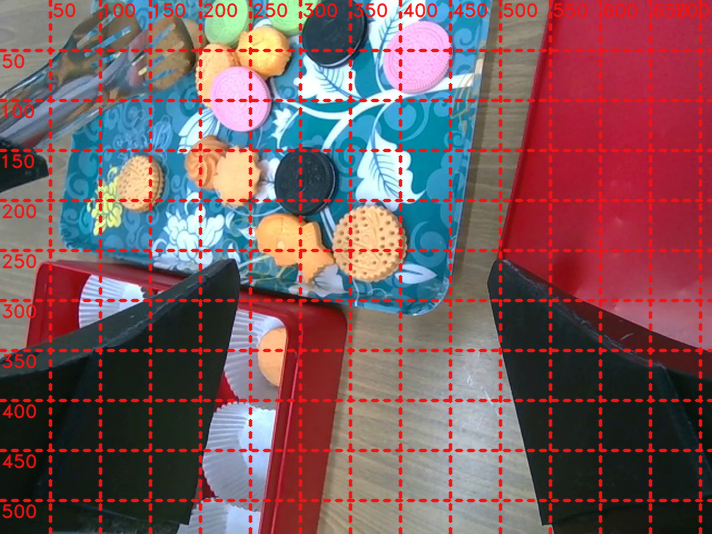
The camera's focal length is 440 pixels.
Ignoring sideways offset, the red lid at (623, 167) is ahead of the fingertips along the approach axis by 10.2 centimeters.
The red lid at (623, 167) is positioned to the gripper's right.
